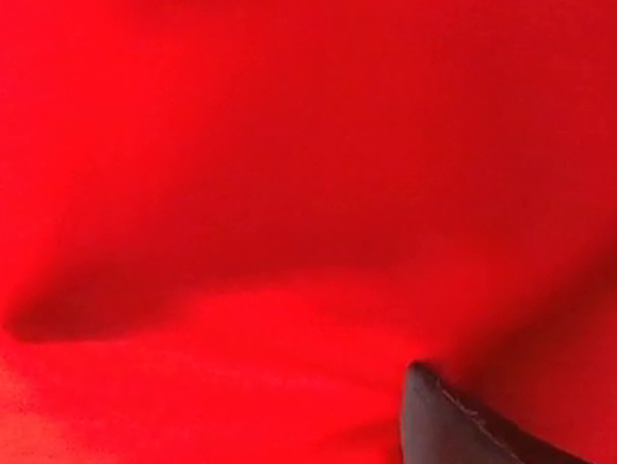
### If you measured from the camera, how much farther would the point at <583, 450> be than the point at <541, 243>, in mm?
23

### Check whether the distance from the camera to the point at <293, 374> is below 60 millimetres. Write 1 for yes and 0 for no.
0

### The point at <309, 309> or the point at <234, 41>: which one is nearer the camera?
point at <234, 41>

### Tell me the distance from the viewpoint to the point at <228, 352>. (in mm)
146

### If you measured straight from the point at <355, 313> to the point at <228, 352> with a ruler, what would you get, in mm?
25

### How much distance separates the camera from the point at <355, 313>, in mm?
140

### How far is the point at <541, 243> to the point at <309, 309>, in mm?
39

